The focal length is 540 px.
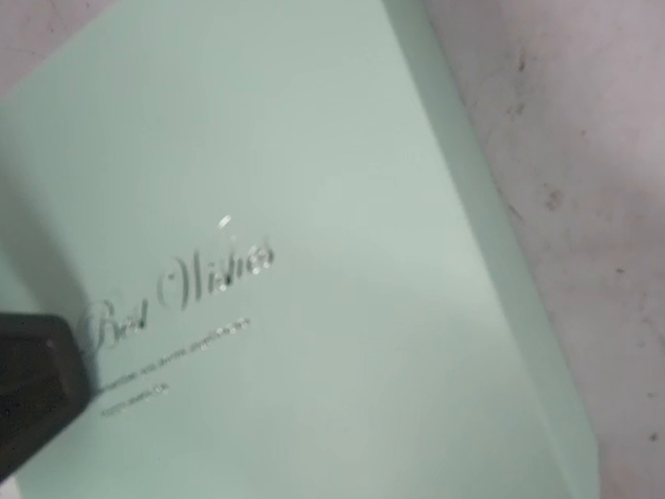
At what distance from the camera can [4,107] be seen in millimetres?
108

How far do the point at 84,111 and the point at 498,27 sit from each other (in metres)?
0.071

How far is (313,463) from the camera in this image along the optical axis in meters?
0.078

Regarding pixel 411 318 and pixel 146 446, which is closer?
pixel 411 318

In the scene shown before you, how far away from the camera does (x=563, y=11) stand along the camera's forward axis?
3.15 inches

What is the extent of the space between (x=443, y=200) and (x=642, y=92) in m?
0.036

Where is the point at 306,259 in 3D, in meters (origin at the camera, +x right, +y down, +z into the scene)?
(-0.003, 0.002, 0.079)

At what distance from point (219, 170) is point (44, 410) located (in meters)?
0.045

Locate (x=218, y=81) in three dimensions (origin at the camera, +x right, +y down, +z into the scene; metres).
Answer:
(-0.017, -0.024, 0.088)

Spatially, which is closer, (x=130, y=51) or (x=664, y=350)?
(x=664, y=350)

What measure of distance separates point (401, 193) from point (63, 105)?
0.065m

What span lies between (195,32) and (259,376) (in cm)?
5.1

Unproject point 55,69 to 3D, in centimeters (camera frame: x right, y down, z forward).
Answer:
(-4.7, -2.9, 10.3)

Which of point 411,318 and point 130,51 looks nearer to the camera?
point 411,318

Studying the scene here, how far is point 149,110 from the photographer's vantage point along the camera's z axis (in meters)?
0.094

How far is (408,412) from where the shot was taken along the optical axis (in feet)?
0.233

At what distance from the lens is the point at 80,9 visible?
0.398 feet

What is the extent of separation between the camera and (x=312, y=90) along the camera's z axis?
80 millimetres

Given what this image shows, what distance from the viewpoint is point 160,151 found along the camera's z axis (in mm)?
93

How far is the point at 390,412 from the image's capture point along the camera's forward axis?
72 mm

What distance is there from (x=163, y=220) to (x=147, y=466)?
0.037 m
